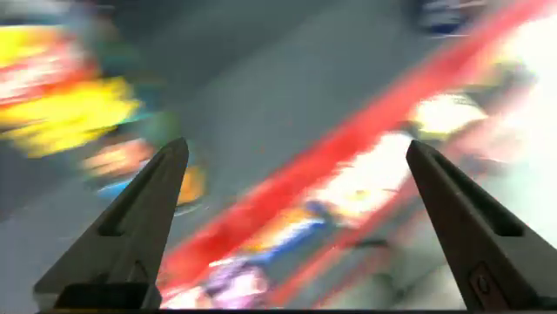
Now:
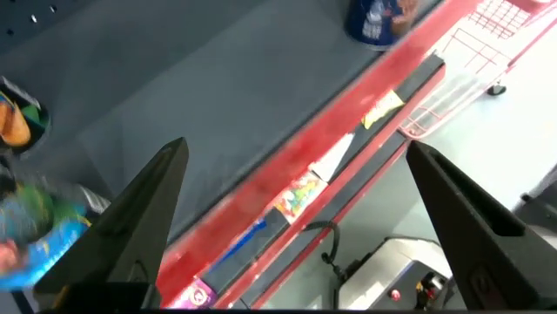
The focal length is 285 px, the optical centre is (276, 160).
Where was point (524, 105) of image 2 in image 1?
out of view
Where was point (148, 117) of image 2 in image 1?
[234, 93]
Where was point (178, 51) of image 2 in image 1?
[262, 43]
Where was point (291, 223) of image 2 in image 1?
[350, 227]
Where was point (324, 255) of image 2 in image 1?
[381, 276]
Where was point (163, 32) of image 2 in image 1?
[250, 29]
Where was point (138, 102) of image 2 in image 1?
[227, 82]
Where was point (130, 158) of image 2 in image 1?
[218, 124]
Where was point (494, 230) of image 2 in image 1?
on the gripper
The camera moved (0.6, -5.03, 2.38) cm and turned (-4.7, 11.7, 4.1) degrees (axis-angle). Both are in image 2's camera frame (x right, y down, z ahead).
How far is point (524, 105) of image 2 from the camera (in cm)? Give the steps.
Match in image 1: out of view, so can't triangulate
Depth by eye ≈ 131.9 cm
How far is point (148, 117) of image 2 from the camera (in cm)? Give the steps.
Match in image 1: (234, 93)
Lens distortion: small
With the camera's turn undone = (234, 93) rotated by (4.7, -11.7, -4.1) degrees = (164, 69)
Parallax in y = 69 − 117 = -48 px
Pixels from centre = 69 − 160 = -91 px
Depth = (focal length × move down − pixels from centre × move ahead) ÷ parallax = (285 × (-5.03) − (-91) × 2.38) ÷ (-48) = (-1433.55 − (-216.58)) ÷ (-48) = -1216.97 ÷ (-48) = 25.4 cm
